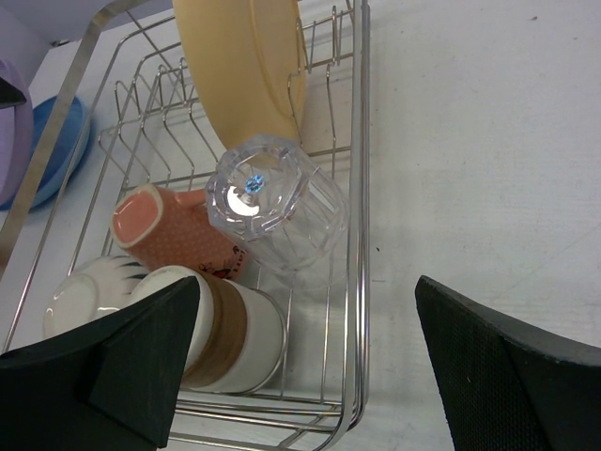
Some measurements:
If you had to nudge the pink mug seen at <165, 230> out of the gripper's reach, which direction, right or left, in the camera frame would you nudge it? Left.
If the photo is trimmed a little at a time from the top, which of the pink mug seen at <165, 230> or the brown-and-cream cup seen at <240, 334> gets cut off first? The pink mug.
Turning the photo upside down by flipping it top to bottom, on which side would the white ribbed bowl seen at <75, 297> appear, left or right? Left.
